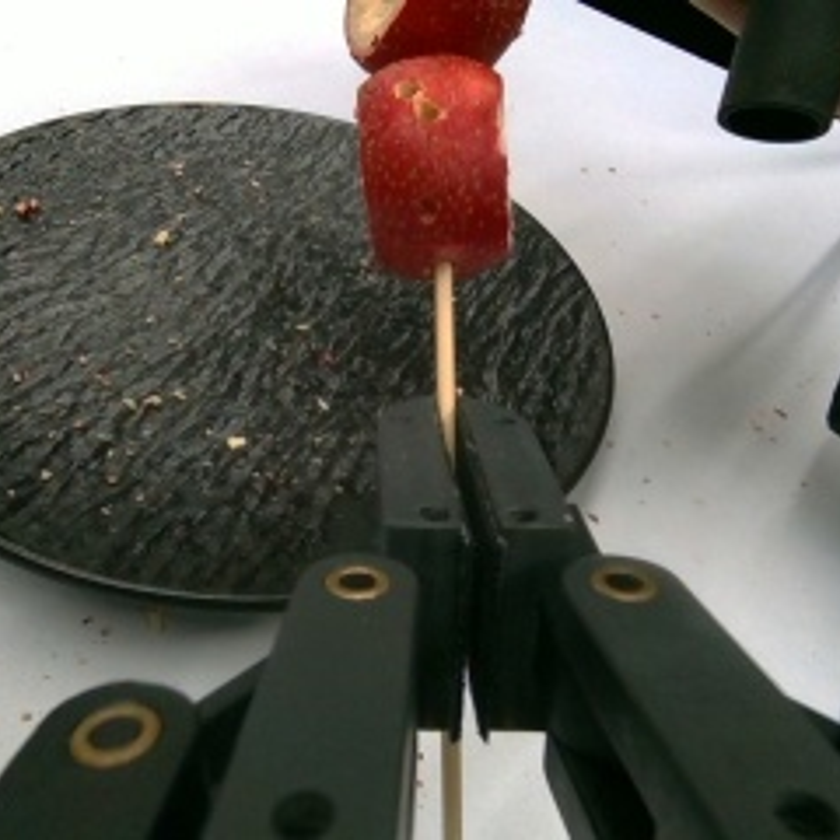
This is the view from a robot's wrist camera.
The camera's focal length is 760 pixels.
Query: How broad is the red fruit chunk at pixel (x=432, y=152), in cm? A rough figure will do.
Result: The red fruit chunk at pixel (x=432, y=152) is approximately 2 centimeters in width.
